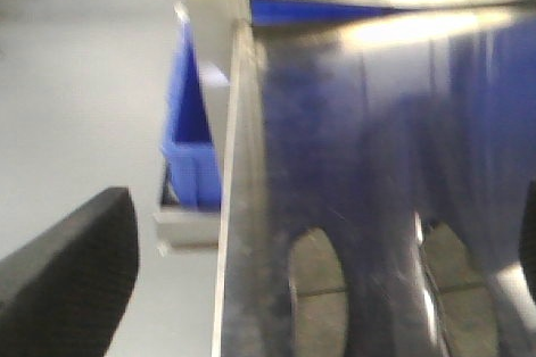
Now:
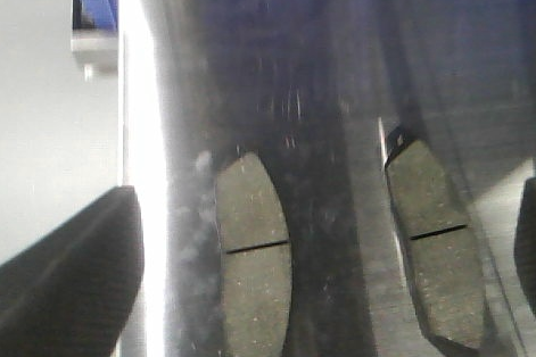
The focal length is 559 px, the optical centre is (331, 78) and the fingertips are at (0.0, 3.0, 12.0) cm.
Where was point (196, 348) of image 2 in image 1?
out of view
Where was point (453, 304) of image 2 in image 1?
[473, 339]
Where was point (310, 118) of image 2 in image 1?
[362, 210]
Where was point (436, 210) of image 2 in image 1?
[458, 272]
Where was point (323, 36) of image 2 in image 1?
[373, 157]
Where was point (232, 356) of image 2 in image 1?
out of view
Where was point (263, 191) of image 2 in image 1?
[327, 254]
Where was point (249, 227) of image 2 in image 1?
[316, 278]
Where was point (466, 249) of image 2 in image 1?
[483, 300]
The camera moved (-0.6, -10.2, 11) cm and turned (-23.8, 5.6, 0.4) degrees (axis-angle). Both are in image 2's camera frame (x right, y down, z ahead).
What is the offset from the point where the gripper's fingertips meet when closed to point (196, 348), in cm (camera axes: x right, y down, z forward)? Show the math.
Same point in image 1: out of view, so can't triangulate
Estimated depth ~ 26.2 cm
Right of the camera ~ -6.3 cm
Down from the camera ~ 12.5 cm
Offset = (right, down, depth) - fingertips = (-6.3, 12.5, 26.2) - (0.0, 3.0, 12.0) = (-6.3, 9.5, 14.2) cm
Is that point where the fingertips would close? no
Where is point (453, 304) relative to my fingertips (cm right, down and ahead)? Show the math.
Same point in image 1: (473, 339)
Lens distortion: small
Corrected for the turn = (473, 339) rotated by (23.8, -5.6, -0.4) degrees = (406, 87)
Parallax in y = 87 - 304 = -217 px
Pixels from centre = 87 - 78 = 9 px
Depth = (focal length * move down - pixels from centre * move ahead) / parallax = (559 * (-10.2) - 9 * 11) / (-217) = (-5701.8 - 99) / (-217) = -5800.8 / (-217) = 26.7 cm
Right of the camera = (x - centre x) * depth / focal length = (453 - 331) * 26.7 / 559 = 5.8 cm
Down from the camera = (y - centre y) * depth / focal length = (304 - 78) * 26.7 / 559 = 10.8 cm
Offset = (right, down, depth) - fingertips = (5.8, 10.8, 26.7) - (0.0, 3.0, 12.0) = (5.8, 7.8, 14.7) cm
Is that point where the fingertips would close? no
